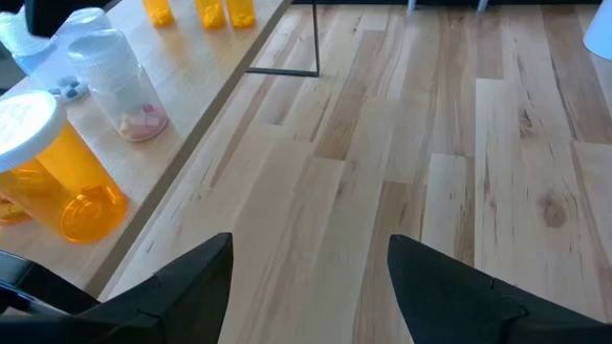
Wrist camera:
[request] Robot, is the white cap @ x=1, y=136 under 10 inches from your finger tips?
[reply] yes
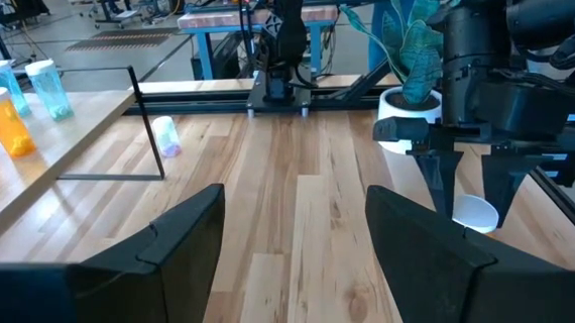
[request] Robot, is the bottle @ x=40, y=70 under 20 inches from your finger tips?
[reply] yes
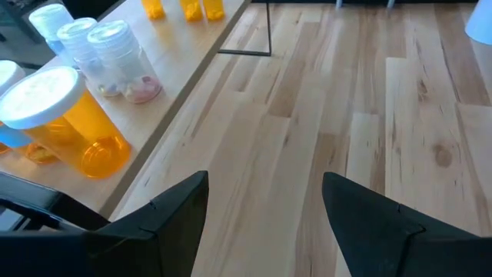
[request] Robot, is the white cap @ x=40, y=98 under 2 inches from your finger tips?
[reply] no
